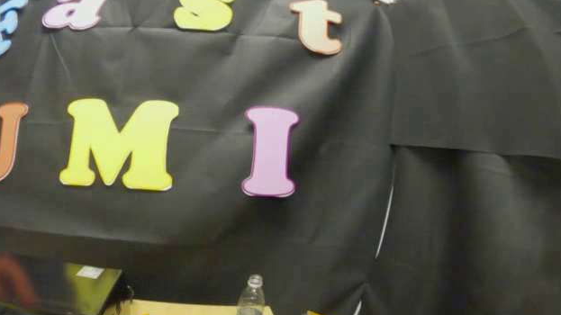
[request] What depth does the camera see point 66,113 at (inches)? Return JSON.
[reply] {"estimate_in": 25.3}
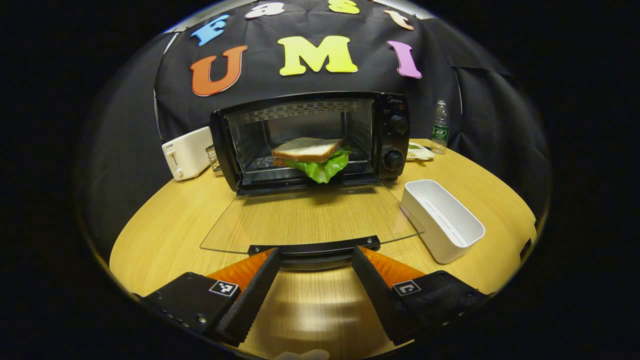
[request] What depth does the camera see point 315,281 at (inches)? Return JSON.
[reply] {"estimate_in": 5.4}
